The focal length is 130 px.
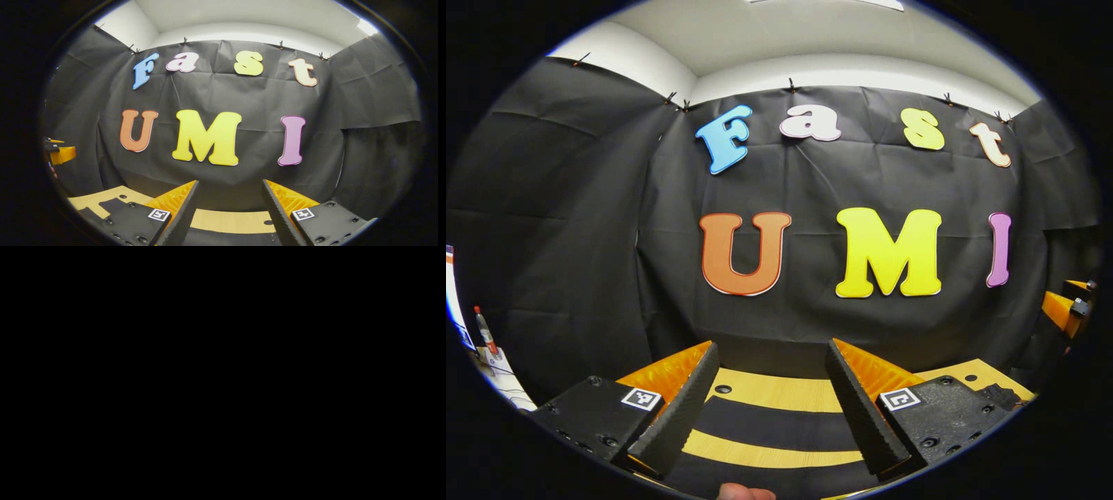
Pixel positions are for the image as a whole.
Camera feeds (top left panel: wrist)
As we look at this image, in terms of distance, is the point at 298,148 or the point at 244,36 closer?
the point at 298,148

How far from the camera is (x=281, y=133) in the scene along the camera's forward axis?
59.2cm

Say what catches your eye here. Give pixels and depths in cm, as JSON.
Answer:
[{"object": "table", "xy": [234, 221], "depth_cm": 45.9}]

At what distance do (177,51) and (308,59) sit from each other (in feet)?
3.50

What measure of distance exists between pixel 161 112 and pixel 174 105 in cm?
8.4

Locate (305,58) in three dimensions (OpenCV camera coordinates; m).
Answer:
(0.683, -0.626, 0.747)

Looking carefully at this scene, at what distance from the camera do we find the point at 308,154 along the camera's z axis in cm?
56.3

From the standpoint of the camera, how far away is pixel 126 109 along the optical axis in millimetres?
730

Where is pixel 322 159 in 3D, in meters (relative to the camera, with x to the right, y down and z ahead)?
(0.609, 0.240, 0.543)

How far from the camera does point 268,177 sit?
553mm

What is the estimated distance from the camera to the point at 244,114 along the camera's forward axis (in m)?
0.65

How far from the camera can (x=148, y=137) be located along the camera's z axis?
658 millimetres

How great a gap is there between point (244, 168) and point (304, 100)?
585 mm

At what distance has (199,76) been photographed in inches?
29.40

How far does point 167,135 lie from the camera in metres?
0.66

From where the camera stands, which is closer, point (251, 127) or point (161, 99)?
point (251, 127)

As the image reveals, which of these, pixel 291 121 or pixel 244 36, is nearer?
pixel 291 121

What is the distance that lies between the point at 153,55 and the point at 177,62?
324 millimetres
